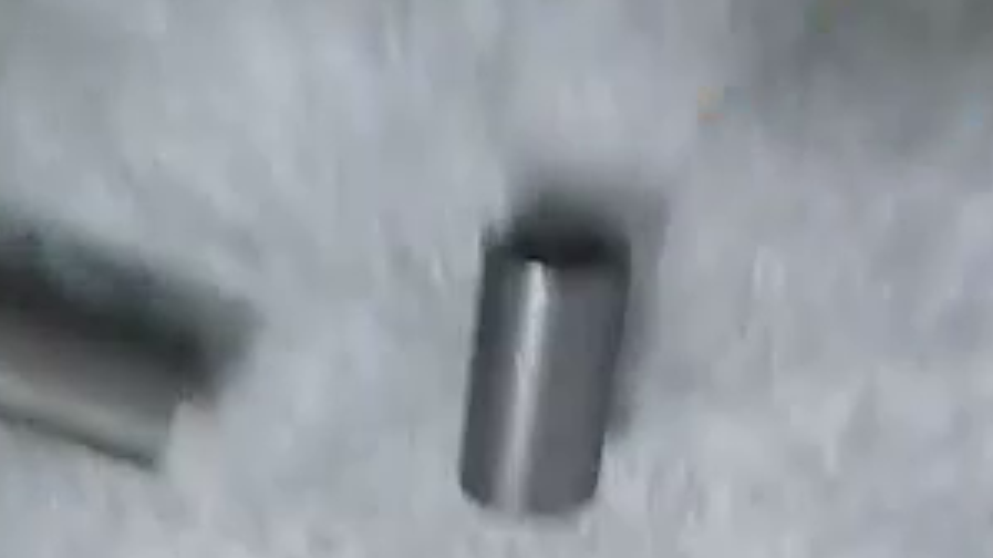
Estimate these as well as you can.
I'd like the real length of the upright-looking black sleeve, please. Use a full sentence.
A ruler laid along the upright-looking black sleeve would read about 4 cm.
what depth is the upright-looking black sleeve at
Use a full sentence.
The estimated depth of the upright-looking black sleeve from the camera is 18 cm.
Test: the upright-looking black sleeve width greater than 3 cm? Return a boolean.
false
